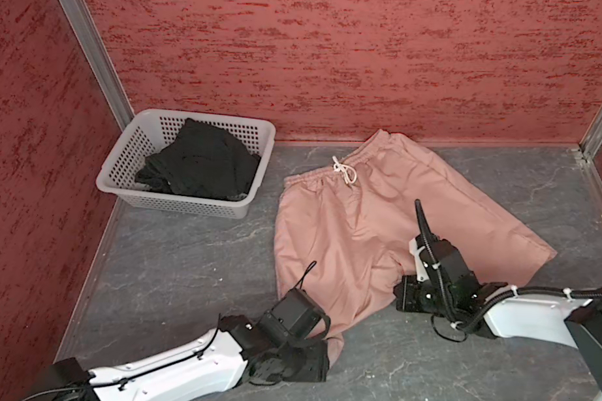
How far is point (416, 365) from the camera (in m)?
0.880
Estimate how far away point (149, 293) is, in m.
0.964
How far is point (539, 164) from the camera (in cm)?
120.7
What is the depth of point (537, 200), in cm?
113.1
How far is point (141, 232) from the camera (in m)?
1.061
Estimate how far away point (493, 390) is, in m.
0.853
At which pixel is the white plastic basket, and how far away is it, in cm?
(144, 132), 116.0 cm
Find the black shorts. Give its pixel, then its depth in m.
(189, 164), 1.080 m
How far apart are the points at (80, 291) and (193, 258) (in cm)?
25.3
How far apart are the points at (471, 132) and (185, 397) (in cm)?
95.7
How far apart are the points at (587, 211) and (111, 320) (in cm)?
106.9
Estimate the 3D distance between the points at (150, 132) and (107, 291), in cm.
40.4
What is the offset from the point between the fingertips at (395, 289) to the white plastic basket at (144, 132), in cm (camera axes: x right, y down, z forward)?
-59.3, -34.1, 20.6
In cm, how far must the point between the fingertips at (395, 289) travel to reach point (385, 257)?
7.0
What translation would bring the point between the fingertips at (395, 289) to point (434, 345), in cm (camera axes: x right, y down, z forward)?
6.9, 9.7, -5.1
